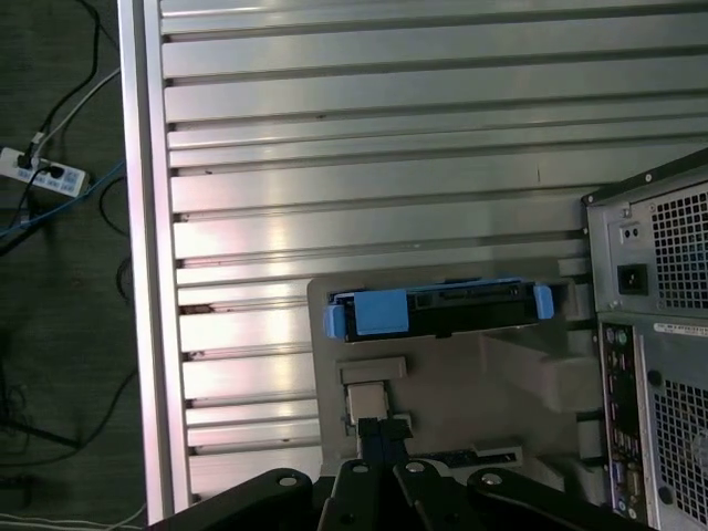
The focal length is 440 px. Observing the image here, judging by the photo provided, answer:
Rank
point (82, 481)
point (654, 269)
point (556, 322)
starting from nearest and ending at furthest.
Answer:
point (654, 269) < point (556, 322) < point (82, 481)

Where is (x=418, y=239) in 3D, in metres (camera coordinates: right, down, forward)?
(0.058, -0.027, 0.383)

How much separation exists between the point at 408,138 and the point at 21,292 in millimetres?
1258

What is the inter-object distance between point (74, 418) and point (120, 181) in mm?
660

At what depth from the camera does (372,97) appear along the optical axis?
0.39 m

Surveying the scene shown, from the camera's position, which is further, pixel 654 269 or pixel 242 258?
pixel 242 258

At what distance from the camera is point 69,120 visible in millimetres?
1227

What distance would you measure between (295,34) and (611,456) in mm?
453

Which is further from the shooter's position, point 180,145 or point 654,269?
point 180,145

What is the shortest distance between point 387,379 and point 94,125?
125.1 centimetres

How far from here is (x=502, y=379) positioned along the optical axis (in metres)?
0.37

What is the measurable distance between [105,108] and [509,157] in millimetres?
1242

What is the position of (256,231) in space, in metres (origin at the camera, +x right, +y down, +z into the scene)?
(-0.082, -0.034, 0.380)

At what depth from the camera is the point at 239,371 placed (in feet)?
1.23

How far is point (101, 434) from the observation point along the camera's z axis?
1.18 meters

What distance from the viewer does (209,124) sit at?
1.260 feet

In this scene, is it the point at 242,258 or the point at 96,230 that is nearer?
the point at 242,258

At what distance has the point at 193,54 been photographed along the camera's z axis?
0.39 metres

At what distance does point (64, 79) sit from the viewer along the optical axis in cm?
123.5

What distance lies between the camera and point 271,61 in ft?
1.27

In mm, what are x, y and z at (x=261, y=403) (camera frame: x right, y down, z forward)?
(-77, 113, 374)

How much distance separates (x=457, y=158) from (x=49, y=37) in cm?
140.5

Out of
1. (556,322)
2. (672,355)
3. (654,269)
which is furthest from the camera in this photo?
(556,322)
